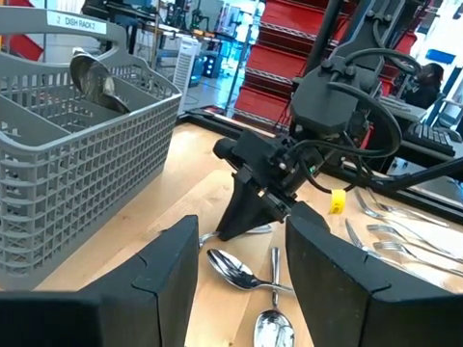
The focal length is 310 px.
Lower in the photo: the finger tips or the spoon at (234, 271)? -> the spoon at (234, 271)
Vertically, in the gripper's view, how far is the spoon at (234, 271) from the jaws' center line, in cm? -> 15.4 centimetres down
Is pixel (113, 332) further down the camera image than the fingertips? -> yes
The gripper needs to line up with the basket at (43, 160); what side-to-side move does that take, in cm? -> 13.7 centimetres to the left
